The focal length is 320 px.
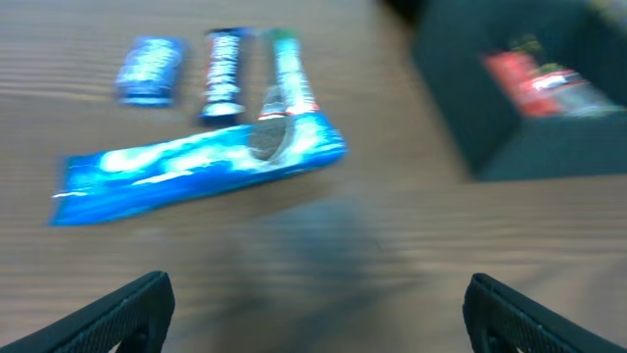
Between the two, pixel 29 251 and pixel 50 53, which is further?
pixel 50 53

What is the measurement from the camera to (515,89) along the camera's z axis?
0.289 metres

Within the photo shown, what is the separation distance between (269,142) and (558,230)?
0.809ft

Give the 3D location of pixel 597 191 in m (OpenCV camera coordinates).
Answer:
(0.263, 0.014, 0.293)

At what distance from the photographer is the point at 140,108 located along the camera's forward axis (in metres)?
0.273

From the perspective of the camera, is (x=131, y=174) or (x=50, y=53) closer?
(x=131, y=174)

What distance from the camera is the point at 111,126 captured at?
0.258 m

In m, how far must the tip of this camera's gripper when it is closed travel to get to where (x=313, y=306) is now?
0.115

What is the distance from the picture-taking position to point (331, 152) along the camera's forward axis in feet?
0.781

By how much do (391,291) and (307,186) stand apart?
0.321ft

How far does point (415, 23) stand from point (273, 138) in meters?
0.326

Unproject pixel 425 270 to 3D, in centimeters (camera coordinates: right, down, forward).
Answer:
(7.8, 6.6, 22.4)

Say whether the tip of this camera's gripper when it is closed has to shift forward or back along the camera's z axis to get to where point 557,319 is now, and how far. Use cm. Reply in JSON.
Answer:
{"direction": "back", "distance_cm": 3.0}

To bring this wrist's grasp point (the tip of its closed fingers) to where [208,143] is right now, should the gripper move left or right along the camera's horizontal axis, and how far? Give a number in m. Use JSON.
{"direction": "left", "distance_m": 0.070}

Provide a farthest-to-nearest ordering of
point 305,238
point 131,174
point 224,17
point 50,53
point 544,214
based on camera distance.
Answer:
point 224,17, point 50,53, point 544,214, point 305,238, point 131,174

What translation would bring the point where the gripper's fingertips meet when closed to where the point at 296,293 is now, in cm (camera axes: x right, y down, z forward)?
(-1.1, 4.1, 10.8)

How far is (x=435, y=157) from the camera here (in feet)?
0.951

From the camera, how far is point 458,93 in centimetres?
28.7

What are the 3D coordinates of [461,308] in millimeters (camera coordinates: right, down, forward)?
(98, 88, 212)

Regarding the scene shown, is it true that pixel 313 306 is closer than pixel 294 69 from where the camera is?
Yes

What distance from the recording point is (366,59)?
365 millimetres

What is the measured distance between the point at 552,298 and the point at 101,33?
1.542ft

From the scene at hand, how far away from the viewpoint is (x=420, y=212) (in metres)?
0.252

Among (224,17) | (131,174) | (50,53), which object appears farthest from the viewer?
(224,17)

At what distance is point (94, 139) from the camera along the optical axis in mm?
249

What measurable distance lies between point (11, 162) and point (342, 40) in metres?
0.333

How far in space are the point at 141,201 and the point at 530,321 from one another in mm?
204
